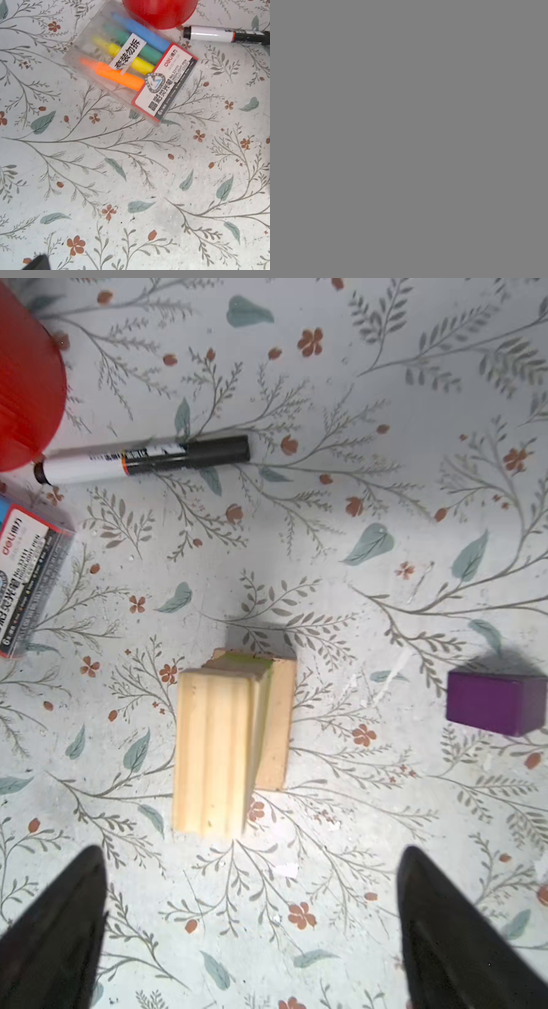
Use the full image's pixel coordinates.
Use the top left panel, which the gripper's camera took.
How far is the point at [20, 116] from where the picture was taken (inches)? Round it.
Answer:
About 13 in from the camera.
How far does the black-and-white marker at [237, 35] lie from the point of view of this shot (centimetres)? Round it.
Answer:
Approximately 30 cm.
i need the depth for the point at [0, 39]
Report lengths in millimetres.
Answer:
Roughly 345 mm.
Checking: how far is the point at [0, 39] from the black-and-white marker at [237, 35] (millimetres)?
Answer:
Looks like 304 mm.
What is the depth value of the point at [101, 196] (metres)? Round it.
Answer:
I'd estimate 0.30 m.
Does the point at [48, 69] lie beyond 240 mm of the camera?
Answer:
Yes
